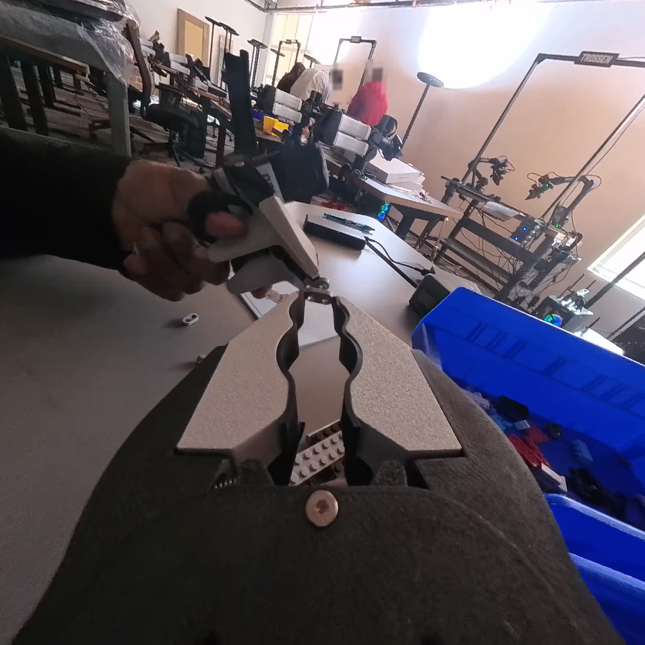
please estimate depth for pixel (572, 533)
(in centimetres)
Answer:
In camera coordinates, pixel (572, 533) has a depth of 11.6 cm.
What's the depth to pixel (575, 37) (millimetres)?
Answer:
In this image, the depth of pixel (575, 37) is roughly 2724 mm.
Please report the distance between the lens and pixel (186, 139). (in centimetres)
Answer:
The camera is separated from pixel (186, 139) by 353.8 cm.
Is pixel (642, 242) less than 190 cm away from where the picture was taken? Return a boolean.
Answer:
False
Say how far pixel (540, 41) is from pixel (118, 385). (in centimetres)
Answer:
Going straight from pixel (540, 41) to pixel (118, 385) covers 483.4 cm.
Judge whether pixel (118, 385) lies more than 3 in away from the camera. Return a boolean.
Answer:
True
